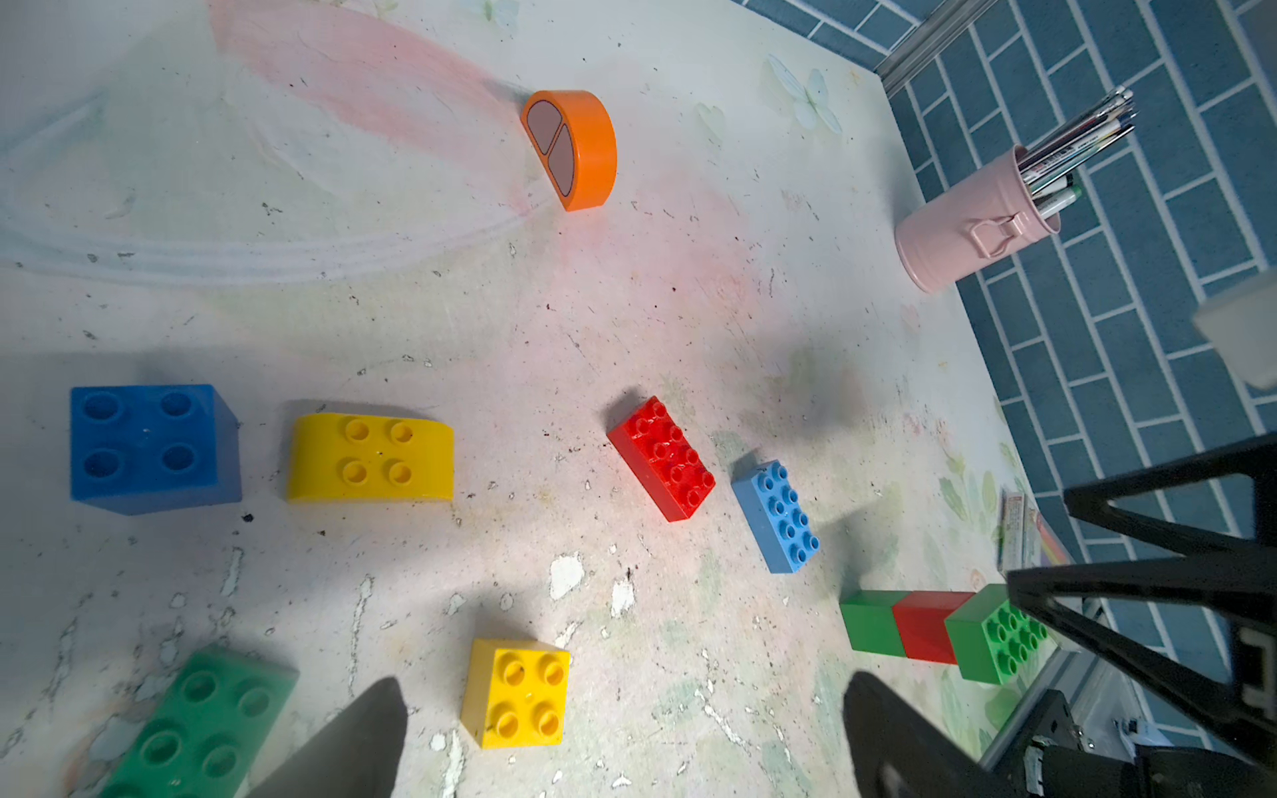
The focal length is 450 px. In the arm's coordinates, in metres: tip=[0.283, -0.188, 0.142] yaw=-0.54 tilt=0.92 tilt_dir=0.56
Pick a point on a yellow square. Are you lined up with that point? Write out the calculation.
Yellow square: pixel (517, 691)
Where the gripper would land if lowered vertically: (481, 633)
Offset right in the image ≈ 0.009 m
Offset up in the image ≈ -0.017 m
Image right, in the arm's axes = (cos(yaw), sin(yaw)) = (cos(-0.54), sin(-0.54)) = (0.858, -0.514)
Image up, in the arm's axes = (-sin(yaw), cos(yaw)) = (0.514, 0.858)
Move = offset right × image right + offset up × image up = 0.009 × (0.858, -0.514) + (-0.017) × (0.514, 0.858) = (-0.001, -0.019) m
New position = tip + move = (0.283, -0.188) + (-0.001, -0.019) = (0.282, -0.207) m
Length of the move = √((-0.001)² + (-0.019)²) = 0.019 m
Lined up (within 0.02 m)? 0.019 < 0.02, so yes
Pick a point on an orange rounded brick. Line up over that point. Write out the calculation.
Orange rounded brick: pixel (572, 148)
Where the gripper would land if lowered vertically: (481, 633)
Offset right in the image ≈ 0.023 m
Offset up in the image ≈ 0.247 m
Image right, in the arm's axes = (cos(yaw), sin(yaw)) = (cos(-0.54), sin(-0.54)) = (0.858, -0.514)
Image up, in the arm's axes = (-sin(yaw), cos(yaw)) = (0.514, 0.858)
Move = offset right × image right + offset up × image up = 0.023 × (0.858, -0.514) + 0.247 × (0.514, 0.858) = (0.147, 0.200) m
New position = tip + move = (0.283, -0.188) + (0.147, 0.200) = (0.430, 0.012) m
Length of the move = √(0.147² + 0.200²) = 0.248 m
Lined up before moving (within 0.02 m)? 0.248 ≥ 0.02, so no
